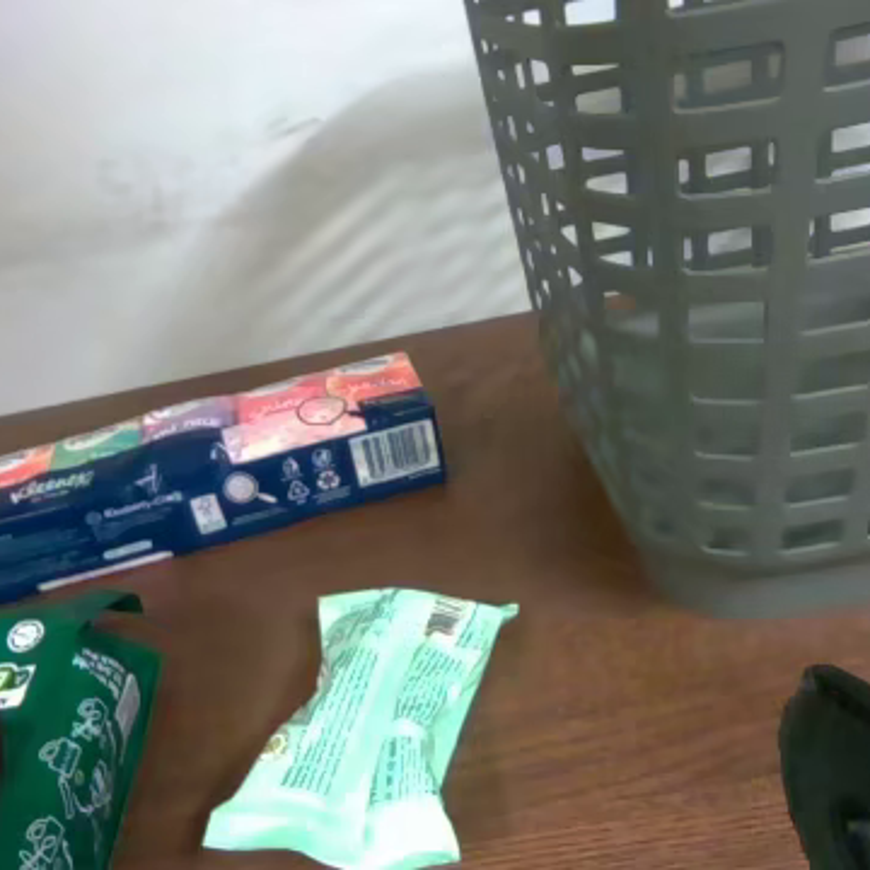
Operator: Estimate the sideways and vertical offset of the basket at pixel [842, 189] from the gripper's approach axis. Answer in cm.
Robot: Right: 11.5 centimeters, up: 4.1 centimeters
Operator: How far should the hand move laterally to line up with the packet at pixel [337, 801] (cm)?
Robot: Left: 2.1 centimeters
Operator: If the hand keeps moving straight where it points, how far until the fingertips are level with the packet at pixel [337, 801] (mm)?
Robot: 102 millimeters
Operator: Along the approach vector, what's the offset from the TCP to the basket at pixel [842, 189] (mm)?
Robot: 142 millimeters
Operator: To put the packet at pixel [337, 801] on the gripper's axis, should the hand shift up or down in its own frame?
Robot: Down
